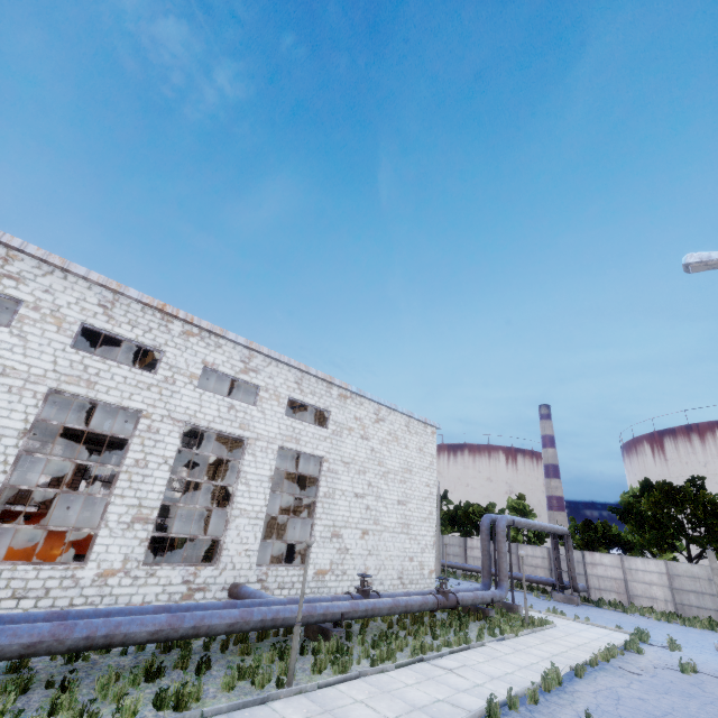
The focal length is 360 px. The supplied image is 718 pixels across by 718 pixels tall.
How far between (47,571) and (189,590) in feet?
14.8

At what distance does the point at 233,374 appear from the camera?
1658cm

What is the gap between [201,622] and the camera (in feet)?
31.2

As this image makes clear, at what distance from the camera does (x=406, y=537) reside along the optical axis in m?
22.1

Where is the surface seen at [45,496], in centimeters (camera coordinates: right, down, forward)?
(-2140, 938, 2450)

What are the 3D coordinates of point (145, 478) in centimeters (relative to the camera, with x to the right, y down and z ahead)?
(-784, 438, 1316)

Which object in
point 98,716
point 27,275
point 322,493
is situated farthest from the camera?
point 322,493

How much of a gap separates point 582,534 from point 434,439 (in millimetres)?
22119

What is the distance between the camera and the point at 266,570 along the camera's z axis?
51.0 feet

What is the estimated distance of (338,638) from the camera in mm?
11883

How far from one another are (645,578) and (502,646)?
76.4ft

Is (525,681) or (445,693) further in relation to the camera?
(525,681)

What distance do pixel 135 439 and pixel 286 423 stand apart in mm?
6620

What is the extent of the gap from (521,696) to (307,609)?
257 inches

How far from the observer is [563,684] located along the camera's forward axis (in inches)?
441

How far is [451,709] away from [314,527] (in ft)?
32.7

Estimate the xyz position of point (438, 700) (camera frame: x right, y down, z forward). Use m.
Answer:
(2.03, 8.76, 9.21)

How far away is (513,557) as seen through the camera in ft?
118

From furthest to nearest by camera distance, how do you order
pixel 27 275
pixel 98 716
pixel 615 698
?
pixel 27 275 > pixel 615 698 > pixel 98 716

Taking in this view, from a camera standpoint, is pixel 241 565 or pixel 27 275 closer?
pixel 27 275

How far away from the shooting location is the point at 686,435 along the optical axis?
7812cm

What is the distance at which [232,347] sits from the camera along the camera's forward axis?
16.8 m

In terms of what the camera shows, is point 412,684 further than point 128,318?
No
